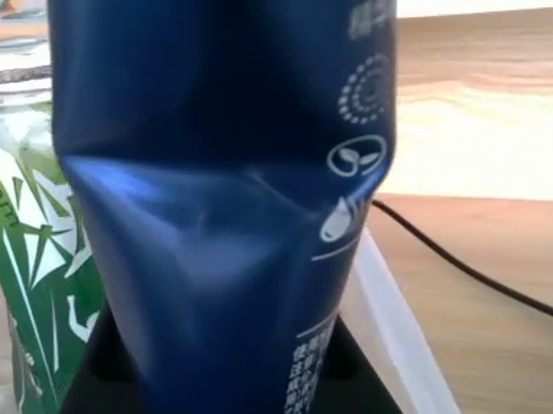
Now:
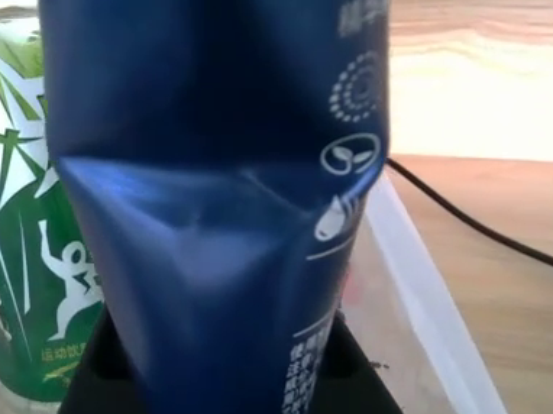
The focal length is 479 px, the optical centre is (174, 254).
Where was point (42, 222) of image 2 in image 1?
[71, 297]
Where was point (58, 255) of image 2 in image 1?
[84, 323]
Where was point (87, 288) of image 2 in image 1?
hidden
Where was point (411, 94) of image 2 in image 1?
[404, 139]
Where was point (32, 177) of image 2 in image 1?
[62, 261]
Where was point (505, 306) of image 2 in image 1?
[491, 349]
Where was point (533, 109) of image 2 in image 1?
[519, 152]
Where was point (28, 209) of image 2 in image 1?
[58, 286]
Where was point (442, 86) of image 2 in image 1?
[432, 131]
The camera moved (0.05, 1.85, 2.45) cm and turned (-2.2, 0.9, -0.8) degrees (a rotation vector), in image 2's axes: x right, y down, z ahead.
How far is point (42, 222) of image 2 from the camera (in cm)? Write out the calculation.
Match in image 1: (71, 297)
Lens distortion: small
With the camera's turn undone = (71, 297) rotated by (2.2, -0.9, 0.8) degrees = (63, 277)
Shift in y = 277 - 222 = 55 px
Pixels from centre = 277 - 254 = 23 px
Depth = (focal length * move down - pixels from centre * move ahead) / shift = (479 * 1.85 - 23 * 2.45) / 55 = (886.15 - 56.35) / 55 = 829.8 / 55 = 15.1 cm
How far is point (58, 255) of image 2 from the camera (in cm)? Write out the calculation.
Match in image 1: (84, 323)
Lens distortion: small
With the camera's turn undone = (84, 323) rotated by (2.2, -0.9, 0.8) degrees = (76, 303)
Shift in y = 303 - 255 = 48 px
Pixels from centre = 303 - 254 = 49 px
Depth = (focal length * move down - pixels from centre * move ahead) / shift = (479 * 1.85 - 49 * 2.45) / 48 = (886.15 - 120.05) / 48 = 766.1 / 48 = 16.0 cm
